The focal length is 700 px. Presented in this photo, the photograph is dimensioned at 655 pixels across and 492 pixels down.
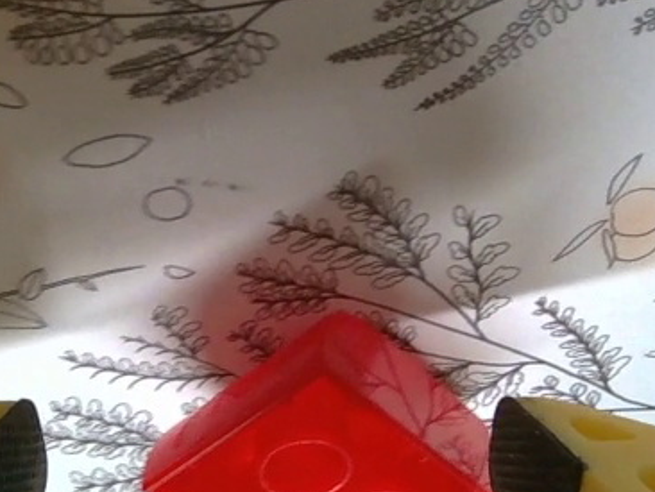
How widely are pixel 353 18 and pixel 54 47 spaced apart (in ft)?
0.119

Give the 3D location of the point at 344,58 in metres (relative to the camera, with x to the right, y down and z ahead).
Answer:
(0.002, -0.024, 0.086)

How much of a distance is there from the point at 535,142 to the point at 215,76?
45 mm

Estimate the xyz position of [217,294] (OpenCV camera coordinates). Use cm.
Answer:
(-1.7, 0.7, 10.5)

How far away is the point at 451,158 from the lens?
0.097 m

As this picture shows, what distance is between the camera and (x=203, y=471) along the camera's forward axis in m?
0.100

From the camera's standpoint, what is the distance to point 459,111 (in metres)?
0.093

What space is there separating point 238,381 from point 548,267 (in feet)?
0.166

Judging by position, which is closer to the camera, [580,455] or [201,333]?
[580,455]

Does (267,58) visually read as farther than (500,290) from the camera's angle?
No

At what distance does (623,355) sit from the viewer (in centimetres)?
12.6

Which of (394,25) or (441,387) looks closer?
(394,25)

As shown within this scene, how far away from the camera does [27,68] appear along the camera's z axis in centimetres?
8.0

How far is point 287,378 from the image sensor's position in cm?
9.8

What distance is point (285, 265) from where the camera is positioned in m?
0.104

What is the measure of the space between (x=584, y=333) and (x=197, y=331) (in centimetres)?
6.3

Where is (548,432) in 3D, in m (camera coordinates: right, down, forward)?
(0.024, 0.020, 0.082)

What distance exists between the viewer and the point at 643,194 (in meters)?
0.106

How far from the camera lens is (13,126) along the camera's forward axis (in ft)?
0.276

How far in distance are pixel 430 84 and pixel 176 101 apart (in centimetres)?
3.3
